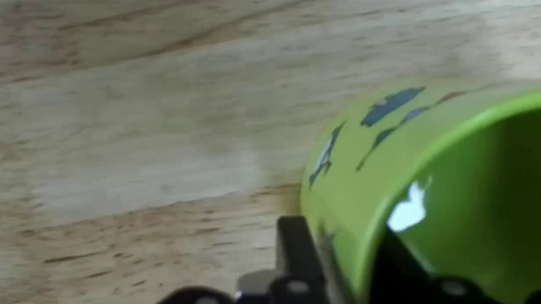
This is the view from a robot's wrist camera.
Tell me the distance from the viewpoint to pixel (371, 64). Measure in millimetres.
Answer:
217 mm
How much distance separates the camera from pixel (86, 227)? Measure in millimetres.
Answer:
217 mm
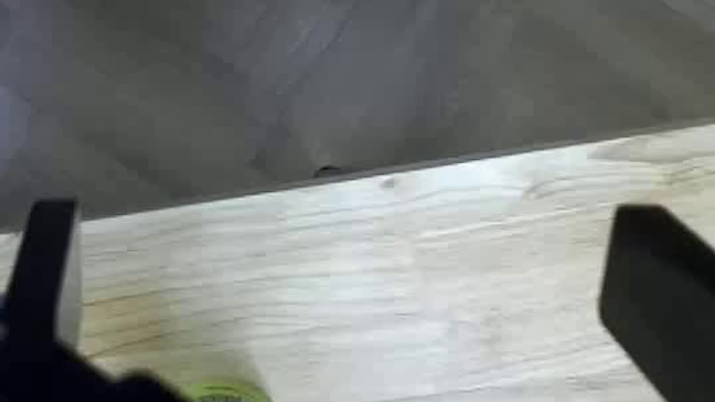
Tell me the distance from the viewpoint to pixel (404, 60). Measure in millimetres.
Answer:
1334 mm
How much distance separates the camera from pixel (702, 42)? Measure in millimetres.
Answer:
1379 mm
